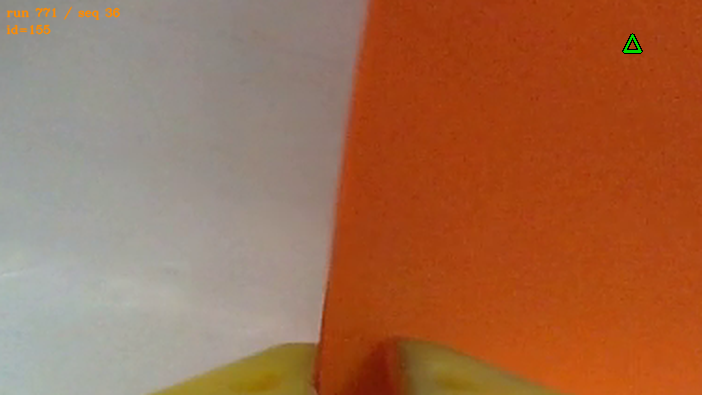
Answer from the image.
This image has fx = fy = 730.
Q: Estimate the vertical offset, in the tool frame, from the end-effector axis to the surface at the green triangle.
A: That's 29mm up, gripper frame.
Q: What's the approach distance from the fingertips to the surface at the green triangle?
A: About 44mm, forward only.
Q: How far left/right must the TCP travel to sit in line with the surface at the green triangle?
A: About 45mm right, I think.
